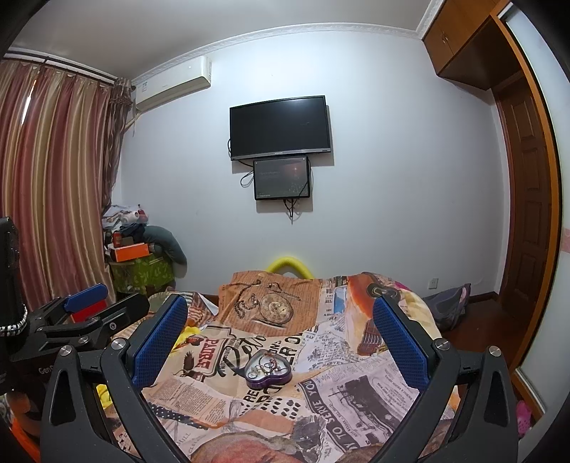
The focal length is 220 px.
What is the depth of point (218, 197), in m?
1.687
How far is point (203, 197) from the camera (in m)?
1.715
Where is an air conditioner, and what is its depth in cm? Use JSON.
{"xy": [171, 86], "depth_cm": 147.3}
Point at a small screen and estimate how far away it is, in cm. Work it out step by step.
Pixel: (281, 179)
Edge pixels: (253, 179), (308, 176)
Size in the image = √((308 - 253)² + (179 - 176)²) = 55 px
True size ≈ 39.0 cm
Distance from the camera = focal length · true size / size in the image = 220 · 39.0 / 55 = 156.0 cm
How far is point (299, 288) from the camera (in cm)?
94.2
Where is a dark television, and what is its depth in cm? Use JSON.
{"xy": [280, 127], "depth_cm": 143.6}
